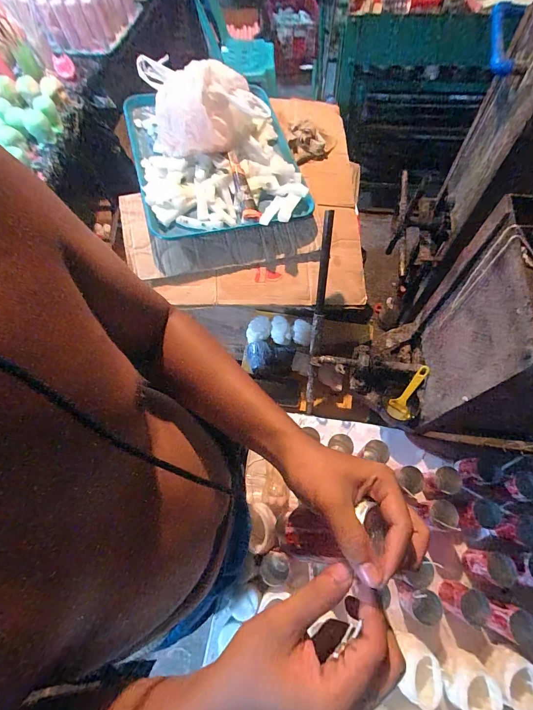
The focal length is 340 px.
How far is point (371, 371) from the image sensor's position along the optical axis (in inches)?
28.63

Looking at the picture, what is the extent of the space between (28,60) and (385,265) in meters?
1.664

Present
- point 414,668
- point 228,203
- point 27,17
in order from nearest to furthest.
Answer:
point 414,668 → point 228,203 → point 27,17

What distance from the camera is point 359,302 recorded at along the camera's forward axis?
2.366ft

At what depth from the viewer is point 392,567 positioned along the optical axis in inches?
9.50

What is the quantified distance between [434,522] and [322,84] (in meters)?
2.313

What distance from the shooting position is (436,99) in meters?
1.474

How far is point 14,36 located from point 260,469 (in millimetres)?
1835

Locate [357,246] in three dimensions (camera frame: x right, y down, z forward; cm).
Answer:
(21.0, -24.8, 76.0)

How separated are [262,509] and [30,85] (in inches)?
63.78

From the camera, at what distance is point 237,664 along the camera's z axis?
230mm

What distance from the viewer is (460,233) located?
3.480 feet

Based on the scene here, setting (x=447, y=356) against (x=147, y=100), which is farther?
(x=147, y=100)

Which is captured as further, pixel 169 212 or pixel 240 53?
pixel 240 53

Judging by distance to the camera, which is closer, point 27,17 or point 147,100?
point 147,100

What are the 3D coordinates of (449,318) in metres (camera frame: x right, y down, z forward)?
(0.344, -0.067, 0.612)

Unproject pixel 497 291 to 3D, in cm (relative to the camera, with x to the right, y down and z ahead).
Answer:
(33.3, -9.1, 46.8)

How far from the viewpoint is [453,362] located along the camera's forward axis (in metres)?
0.589

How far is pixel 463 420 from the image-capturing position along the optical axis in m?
0.647

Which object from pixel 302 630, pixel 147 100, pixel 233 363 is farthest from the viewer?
pixel 147 100

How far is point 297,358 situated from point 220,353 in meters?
0.454

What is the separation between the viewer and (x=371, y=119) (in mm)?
1645

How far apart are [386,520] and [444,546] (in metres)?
0.539
